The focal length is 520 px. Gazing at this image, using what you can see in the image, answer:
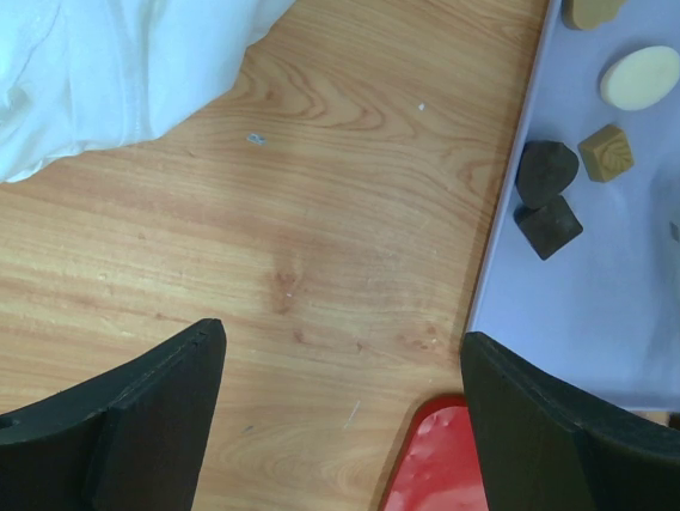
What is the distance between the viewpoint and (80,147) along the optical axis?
0.20 meters

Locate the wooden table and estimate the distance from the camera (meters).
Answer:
[306,232], 0.272 meters

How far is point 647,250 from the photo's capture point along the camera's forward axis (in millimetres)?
304

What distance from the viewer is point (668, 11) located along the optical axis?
0.26 metres

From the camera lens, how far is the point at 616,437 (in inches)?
2.87

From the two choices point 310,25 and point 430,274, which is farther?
point 430,274

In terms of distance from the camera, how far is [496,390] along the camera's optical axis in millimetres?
113

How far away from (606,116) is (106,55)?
23.8 cm

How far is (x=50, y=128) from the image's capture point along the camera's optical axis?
0.19 m

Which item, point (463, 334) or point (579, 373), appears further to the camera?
point (579, 373)

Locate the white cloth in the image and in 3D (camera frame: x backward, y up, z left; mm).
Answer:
(7, 77), at (-180, 62, 115)

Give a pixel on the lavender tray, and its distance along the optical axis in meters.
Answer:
[610, 322], 0.319 meters

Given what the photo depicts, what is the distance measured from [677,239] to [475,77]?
158 millimetres

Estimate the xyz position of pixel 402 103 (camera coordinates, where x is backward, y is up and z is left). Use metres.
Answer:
(-0.256, 0.074, -0.031)

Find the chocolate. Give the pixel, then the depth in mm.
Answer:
[544, 194], 260 mm

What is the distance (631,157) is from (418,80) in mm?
118

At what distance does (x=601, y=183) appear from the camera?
0.28 m

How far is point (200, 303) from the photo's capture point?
276 millimetres

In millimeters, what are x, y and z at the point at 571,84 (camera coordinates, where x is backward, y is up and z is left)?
(-261, 86, -117)

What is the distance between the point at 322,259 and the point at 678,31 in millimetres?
215

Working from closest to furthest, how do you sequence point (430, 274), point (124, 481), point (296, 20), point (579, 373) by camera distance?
point (124, 481) < point (296, 20) < point (430, 274) < point (579, 373)
